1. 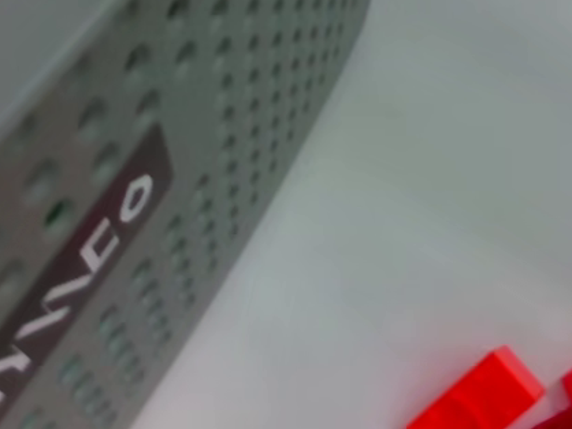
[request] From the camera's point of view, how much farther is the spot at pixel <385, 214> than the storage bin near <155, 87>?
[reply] Just about 5.1 in.
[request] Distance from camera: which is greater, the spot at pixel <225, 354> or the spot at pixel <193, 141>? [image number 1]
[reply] The spot at pixel <225, 354> is the farther one.
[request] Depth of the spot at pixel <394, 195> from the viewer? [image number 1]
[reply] That's 10.0 in.
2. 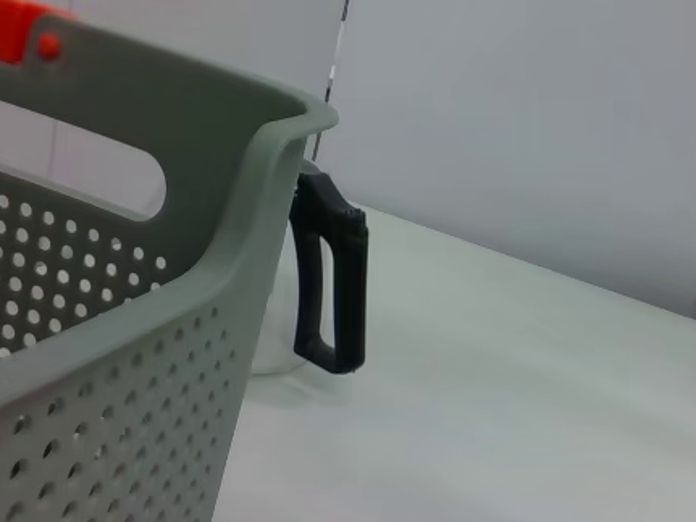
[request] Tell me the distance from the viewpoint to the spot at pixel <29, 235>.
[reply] Close to 14.9 in.
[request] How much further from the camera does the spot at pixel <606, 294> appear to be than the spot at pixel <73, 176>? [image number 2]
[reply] The gap is 8.4 in.
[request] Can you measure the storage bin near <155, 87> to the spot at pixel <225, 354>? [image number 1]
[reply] Around 4.8 in, point to point.
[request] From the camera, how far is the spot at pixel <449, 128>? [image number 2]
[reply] It's about 36.1 in away.
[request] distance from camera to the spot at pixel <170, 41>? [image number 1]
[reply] The spot at pixel <170, 41> sits about 4.7 in away.
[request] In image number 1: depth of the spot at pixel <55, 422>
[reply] 6.1 in.
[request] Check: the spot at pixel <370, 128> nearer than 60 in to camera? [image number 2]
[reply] yes
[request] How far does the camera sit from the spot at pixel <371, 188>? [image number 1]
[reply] Close to 10.0 in.
